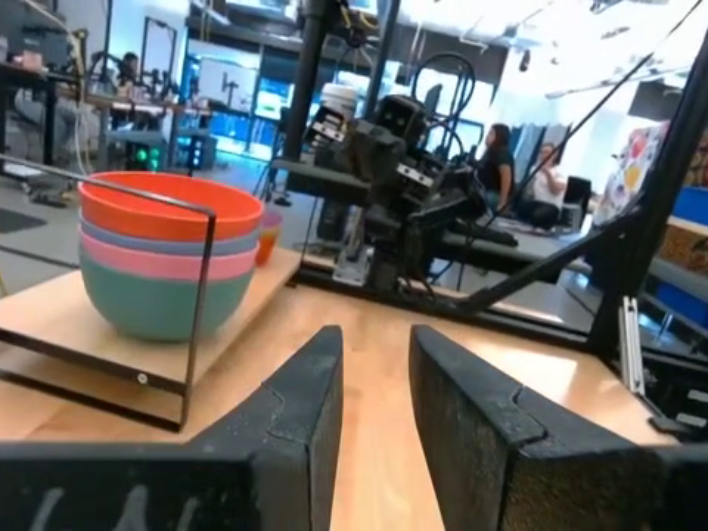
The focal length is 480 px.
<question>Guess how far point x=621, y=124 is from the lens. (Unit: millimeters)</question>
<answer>Estimated at 4120 millimeters.</answer>
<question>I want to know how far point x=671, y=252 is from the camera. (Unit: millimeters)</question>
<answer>Somewhere near 2851 millimeters.</answer>
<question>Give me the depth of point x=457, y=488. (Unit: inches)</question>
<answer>It's roughly 3.0 inches from the lens.</answer>
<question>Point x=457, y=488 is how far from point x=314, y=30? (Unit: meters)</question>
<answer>I'd say 1.141 meters.</answer>
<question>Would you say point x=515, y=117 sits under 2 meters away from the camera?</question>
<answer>No</answer>
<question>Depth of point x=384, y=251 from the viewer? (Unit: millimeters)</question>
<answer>It's about 774 millimeters away.</answer>
